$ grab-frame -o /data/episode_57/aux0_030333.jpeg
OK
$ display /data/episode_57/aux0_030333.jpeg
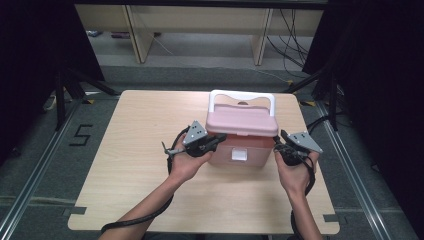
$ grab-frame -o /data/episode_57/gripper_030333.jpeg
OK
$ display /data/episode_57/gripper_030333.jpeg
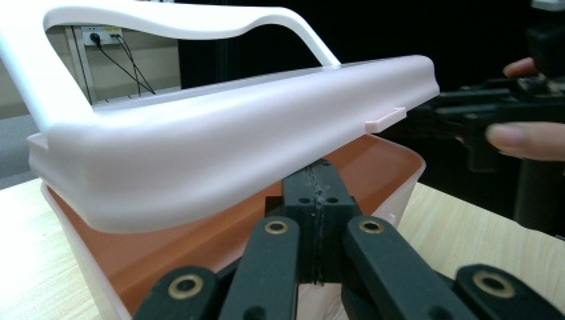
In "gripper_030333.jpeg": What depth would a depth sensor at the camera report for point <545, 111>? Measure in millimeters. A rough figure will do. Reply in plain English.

The range from the camera to point <545, 111> is 168 mm.

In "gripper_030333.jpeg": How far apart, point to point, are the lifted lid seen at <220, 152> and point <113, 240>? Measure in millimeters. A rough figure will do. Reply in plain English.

The straight-line distance between the lifted lid seen at <220, 152> and point <113, 240> is 192 mm.

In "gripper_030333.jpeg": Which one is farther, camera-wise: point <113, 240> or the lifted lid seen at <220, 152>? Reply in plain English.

For point <113, 240> versus the lifted lid seen at <220, 152>, the deeper object is point <113, 240>.

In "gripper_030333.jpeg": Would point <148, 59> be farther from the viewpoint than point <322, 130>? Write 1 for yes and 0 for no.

1

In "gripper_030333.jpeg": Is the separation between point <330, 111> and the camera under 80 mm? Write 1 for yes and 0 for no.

0

